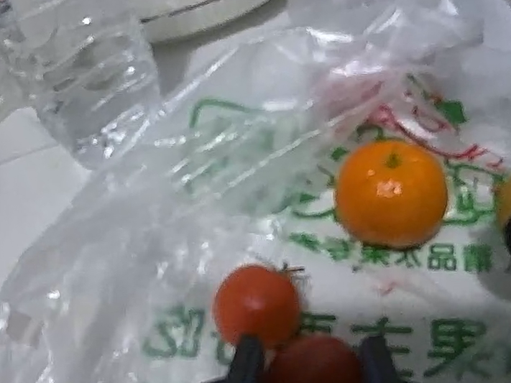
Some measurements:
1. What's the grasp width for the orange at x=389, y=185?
approx. 39 millimetres
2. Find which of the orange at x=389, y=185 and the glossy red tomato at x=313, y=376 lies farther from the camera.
the orange
